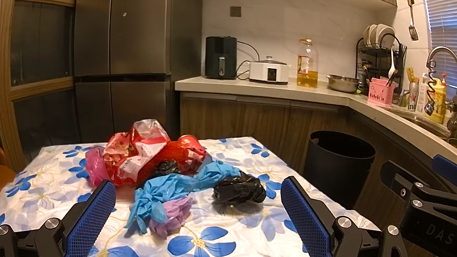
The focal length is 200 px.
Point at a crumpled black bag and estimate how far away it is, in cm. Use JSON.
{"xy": [239, 189], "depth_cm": 32.5}
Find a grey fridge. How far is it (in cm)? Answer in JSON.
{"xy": [131, 42], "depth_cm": 99.0}
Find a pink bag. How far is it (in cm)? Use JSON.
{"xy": [94, 164], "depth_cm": 33.7}
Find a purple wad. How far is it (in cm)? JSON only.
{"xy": [173, 214], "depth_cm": 28.2}
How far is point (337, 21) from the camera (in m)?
1.204
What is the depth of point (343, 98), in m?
0.876
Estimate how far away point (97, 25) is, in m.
1.017
